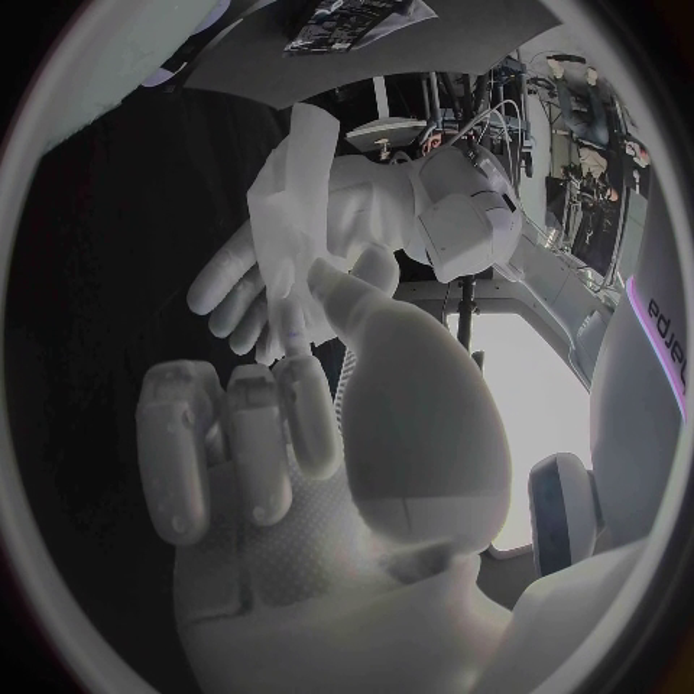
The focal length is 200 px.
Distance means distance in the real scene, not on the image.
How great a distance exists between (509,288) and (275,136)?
3126 millimetres

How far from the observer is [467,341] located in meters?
0.528

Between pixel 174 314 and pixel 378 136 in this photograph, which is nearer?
pixel 174 314

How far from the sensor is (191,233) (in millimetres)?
460

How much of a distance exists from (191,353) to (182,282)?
6.84 inches

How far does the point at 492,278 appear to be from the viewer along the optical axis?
7.699 feet

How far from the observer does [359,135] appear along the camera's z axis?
1.069 m

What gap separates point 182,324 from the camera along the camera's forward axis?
1.504ft

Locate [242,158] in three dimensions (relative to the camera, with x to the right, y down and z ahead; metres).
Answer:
(-0.426, -0.646, 0.617)

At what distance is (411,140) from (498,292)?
199.5cm

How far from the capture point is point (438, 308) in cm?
237.6

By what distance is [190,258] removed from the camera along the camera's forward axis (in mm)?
467

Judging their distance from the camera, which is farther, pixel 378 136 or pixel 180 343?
pixel 378 136

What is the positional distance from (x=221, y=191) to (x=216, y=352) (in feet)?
1.565

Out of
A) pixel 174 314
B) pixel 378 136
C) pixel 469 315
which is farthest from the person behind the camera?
pixel 378 136

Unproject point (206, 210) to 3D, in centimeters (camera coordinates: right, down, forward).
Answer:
(-45.9, -36.9, 50.0)

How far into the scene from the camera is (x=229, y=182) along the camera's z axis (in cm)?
57.6

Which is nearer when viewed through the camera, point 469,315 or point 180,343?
point 180,343

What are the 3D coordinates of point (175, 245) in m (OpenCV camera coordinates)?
(-0.482, -0.236, 0.411)

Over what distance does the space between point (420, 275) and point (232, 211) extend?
9.249 ft

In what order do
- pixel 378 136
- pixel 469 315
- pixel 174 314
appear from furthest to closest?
pixel 378 136, pixel 469 315, pixel 174 314

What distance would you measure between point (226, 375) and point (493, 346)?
8.023 ft

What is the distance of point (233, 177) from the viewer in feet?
1.947
